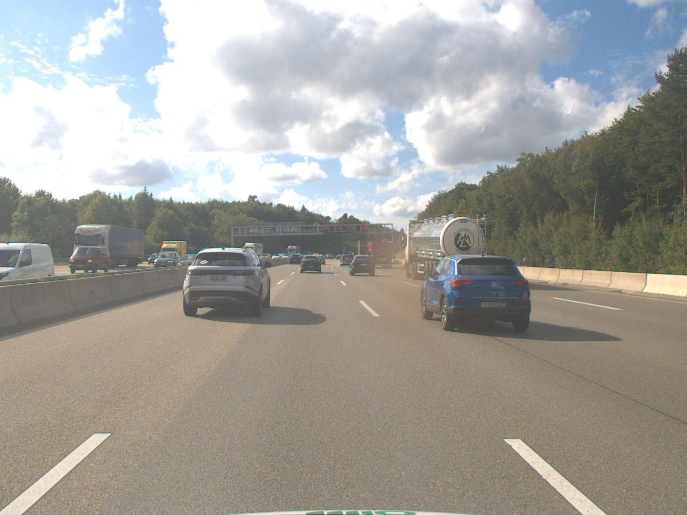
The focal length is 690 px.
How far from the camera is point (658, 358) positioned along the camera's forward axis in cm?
1077

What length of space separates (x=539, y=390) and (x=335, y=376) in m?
2.48

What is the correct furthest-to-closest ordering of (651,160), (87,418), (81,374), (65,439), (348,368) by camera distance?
1. (651,160)
2. (348,368)
3. (81,374)
4. (87,418)
5. (65,439)

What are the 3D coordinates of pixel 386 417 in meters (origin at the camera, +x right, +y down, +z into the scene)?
(0.40, 1.44, 6.57)

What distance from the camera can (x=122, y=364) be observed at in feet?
31.4

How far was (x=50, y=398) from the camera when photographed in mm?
7289

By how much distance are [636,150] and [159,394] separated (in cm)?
6789

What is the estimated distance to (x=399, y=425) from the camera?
6.35 m

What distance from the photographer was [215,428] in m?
6.09

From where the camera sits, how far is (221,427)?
20.4 ft

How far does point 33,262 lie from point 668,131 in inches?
2343

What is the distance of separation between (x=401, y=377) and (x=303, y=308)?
11.1 m

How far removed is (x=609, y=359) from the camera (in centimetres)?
1059

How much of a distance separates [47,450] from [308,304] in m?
16.4

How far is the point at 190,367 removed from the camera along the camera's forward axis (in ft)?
30.8

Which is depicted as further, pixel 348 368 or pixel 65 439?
pixel 348 368

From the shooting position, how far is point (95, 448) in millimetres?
5373

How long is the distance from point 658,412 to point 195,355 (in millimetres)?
6435

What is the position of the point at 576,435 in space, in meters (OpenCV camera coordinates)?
(2.01, 1.47, 6.07)

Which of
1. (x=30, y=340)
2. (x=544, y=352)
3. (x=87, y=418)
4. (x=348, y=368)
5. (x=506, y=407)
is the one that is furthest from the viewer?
(x=30, y=340)

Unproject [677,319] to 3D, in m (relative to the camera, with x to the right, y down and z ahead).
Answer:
(8.36, 1.48, 17.60)

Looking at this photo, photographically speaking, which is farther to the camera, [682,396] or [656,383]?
[656,383]
